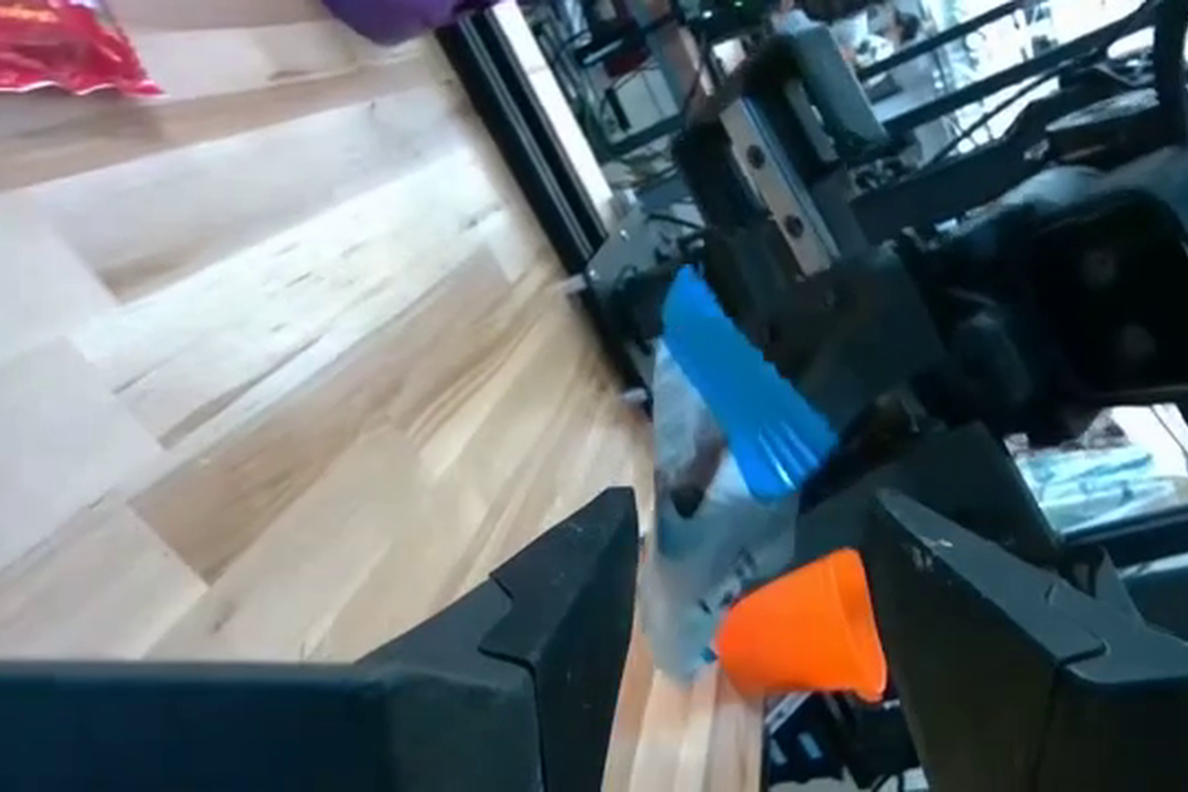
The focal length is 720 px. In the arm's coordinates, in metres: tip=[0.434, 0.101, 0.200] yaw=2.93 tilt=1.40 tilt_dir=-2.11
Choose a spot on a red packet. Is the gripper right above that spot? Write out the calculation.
Red packet: at (56, 42)
Going straight down, the gripper lands: left of the image
Offset right in the image: about -0.124 m (measured parallel to the ground, though from here the point appears right of the landing spot)
Offset up in the image: about 0.189 m
Image right, in the arm's axes = (cos(yaw), sin(yaw)) = (cos(2.93), sin(2.93)) = (-0.978, 0.210)
Image up, in the arm's axes = (-sin(yaw), cos(yaw)) = (-0.210, -0.978)
Move = offset right * image right + offset up * image up = -0.124 * (-0.978, 0.210) + 0.189 * (-0.210, -0.978) = (0.082, -0.211) m
New position = tip + move = (0.434, 0.101) + (0.082, -0.211) = (0.516, -0.110) m
Length of the move = sqrt(0.082^2 + (-0.211)^2) = 0.226 m
Lined up (within 0.02 m)? 0.226 >= 0.02, so no
